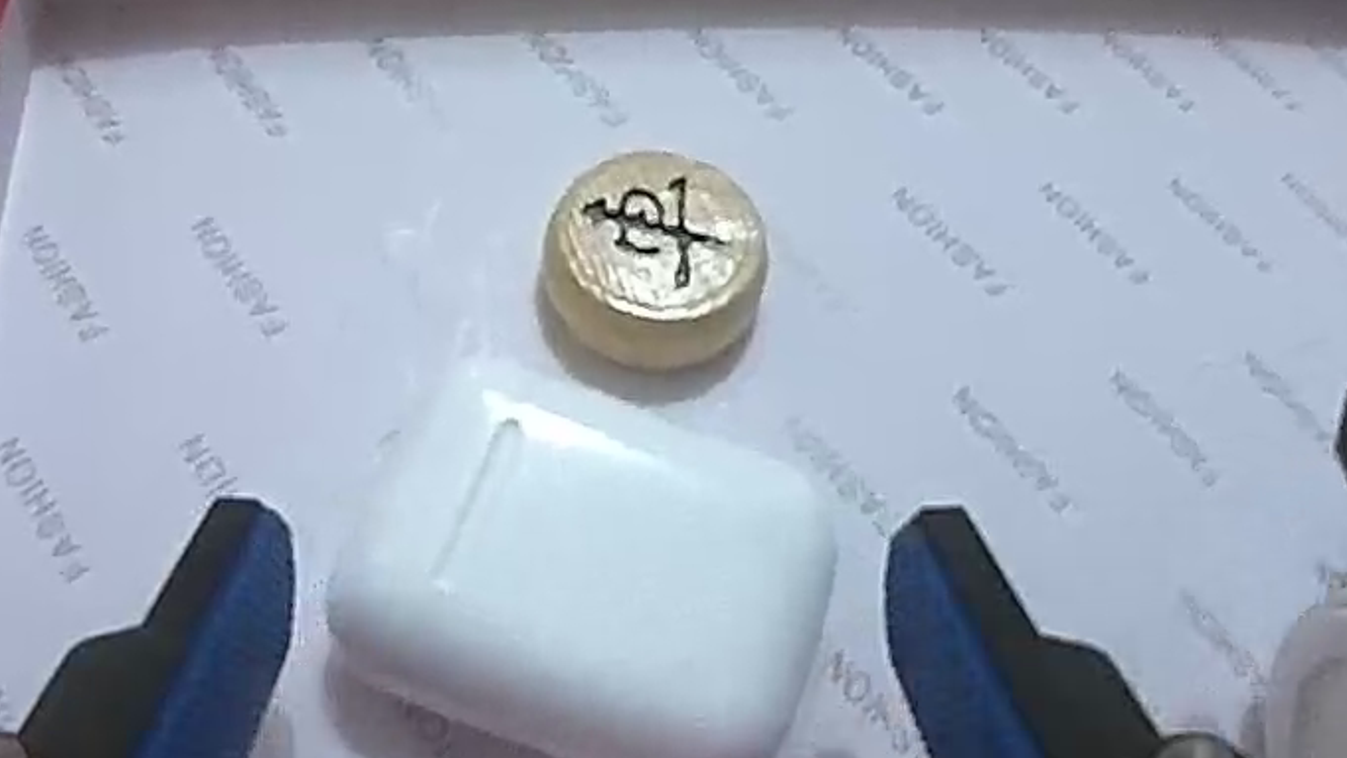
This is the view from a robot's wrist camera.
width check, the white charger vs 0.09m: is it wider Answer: no
